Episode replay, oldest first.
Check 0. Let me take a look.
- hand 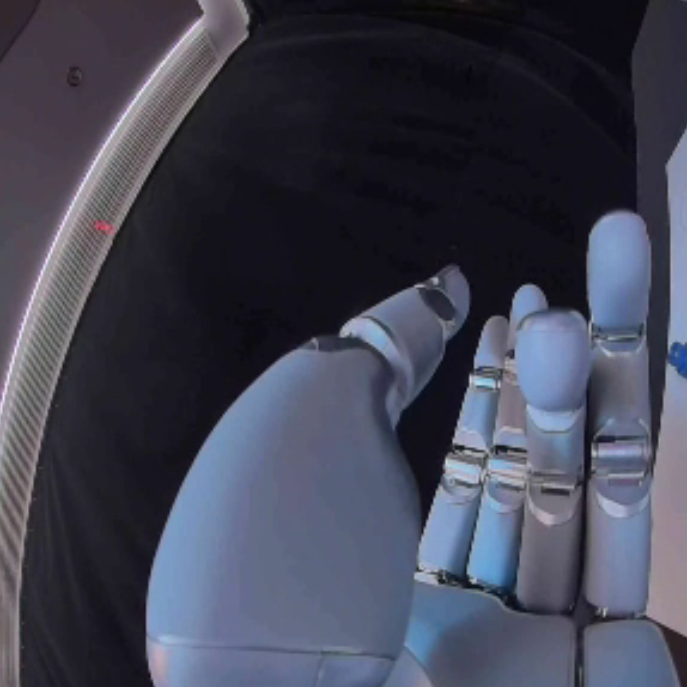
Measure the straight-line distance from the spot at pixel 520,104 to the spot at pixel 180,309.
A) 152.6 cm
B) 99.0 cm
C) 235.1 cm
B
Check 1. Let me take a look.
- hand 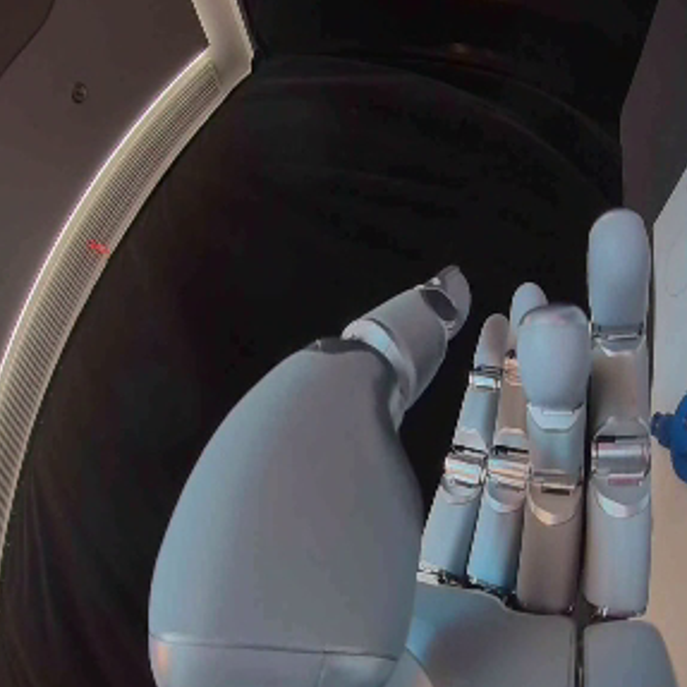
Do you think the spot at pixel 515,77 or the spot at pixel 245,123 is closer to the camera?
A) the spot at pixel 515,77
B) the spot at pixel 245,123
A
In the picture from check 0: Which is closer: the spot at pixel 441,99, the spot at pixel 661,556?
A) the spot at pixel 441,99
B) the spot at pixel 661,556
B
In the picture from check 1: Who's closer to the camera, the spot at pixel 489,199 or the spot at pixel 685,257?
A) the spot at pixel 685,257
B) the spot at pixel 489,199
A
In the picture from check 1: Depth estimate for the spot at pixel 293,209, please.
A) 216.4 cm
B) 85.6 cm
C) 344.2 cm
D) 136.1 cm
B
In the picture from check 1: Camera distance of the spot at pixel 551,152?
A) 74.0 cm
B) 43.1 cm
A
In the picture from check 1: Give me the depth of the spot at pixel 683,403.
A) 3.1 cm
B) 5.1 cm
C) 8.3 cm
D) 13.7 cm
D
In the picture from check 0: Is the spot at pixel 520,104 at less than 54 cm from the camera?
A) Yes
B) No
B
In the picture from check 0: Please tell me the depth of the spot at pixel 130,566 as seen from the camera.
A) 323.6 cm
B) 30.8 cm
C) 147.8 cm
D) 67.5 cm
D
